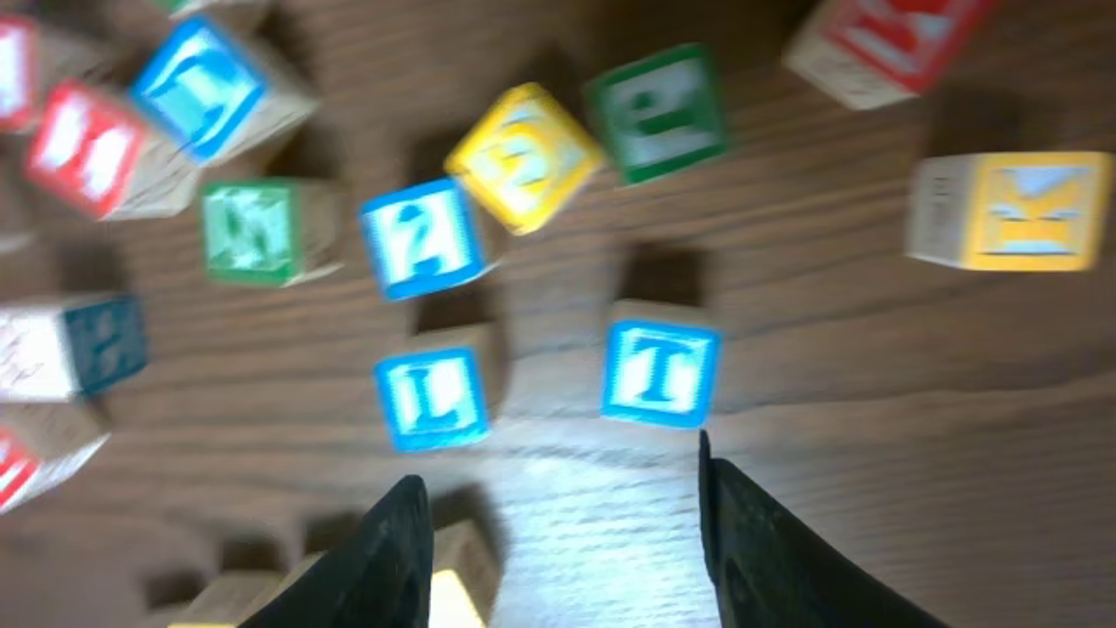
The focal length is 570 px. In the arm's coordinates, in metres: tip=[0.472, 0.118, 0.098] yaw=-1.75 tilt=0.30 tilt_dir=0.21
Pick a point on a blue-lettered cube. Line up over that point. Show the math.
Blue-lettered cube: at (665, 342)
Where the gripper would land: (588, 366)
Gap right in the image ≈ 0.024 m
Gap up in the image ≈ 0.015 m
Image right, in the arm's axes = (cos(yaw), sin(yaw)) = (cos(-1.75), sin(-1.75)) = (-0.178, -0.984)
Image up, in the arm's axes = (-sin(yaw), cos(yaw)) = (0.984, -0.178)
Move = gap right × image right + gap up × image up = 0.024 × (-0.178, -0.984) + 0.015 × (0.984, -0.178) = (0.010, -0.026) m
Goal = tip + move = (0.472, 0.118) + (0.010, -0.026) = (0.482, 0.092) m
Distance to move = √(0.010² + (-0.026)²) = 0.028 m
Lined up already (within 0.02 m)? 0.028 ≥ 0.02, so no
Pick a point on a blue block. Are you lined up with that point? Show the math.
Blue block: at (431, 391)
Where the gripper would land: (588, 366)
Gap right in the image ≈ -0.045 m
Gap up in the image ≈ -0.002 m
Image right, in the arm's axes = (cos(yaw), sin(yaw)) = (cos(-1.75), sin(-1.75)) = (-0.178, -0.984)
Image up, in the arm's axes = (-sin(yaw), cos(yaw)) = (0.984, -0.178)
Move = gap right × image right + gap up × image up = -0.045 × (-0.178, -0.984) + (-0.002) × (0.984, -0.178) = (0.006, 0.045) m
Goal = tip + move = (0.472, 0.118) + (0.006, 0.045) = (0.478, 0.163) m
Distance to move = √(0.006² + 0.045²) = 0.045 m
Lined up (within 0.02 m)? 0.045 ≥ 0.02, so no
